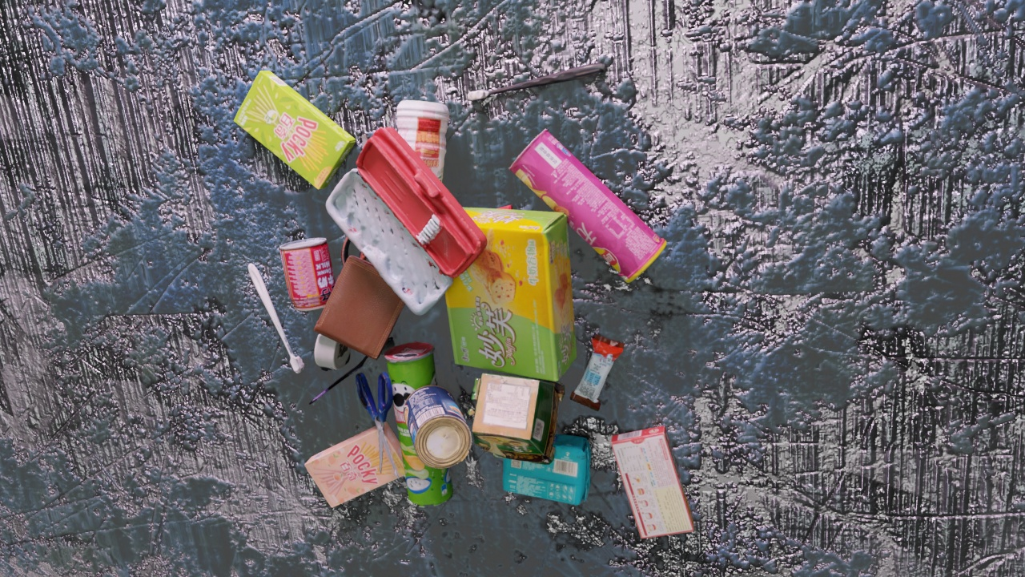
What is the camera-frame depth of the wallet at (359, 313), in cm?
102.9
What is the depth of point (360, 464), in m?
1.13
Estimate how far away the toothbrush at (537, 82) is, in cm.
92.8
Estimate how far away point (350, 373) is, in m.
1.10
